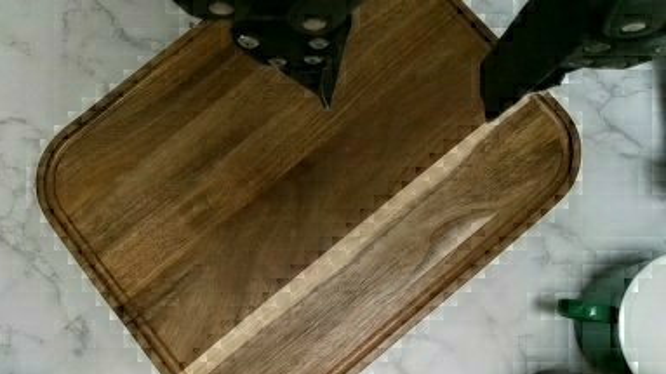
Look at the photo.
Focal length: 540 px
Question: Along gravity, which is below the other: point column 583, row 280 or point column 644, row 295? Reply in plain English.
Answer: Point column 583, row 280 is lower.

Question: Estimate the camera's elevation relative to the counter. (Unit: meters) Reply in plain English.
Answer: The camera is at 0.456 m.

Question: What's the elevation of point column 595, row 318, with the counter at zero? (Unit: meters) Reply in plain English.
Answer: Its height is 0.042 m.

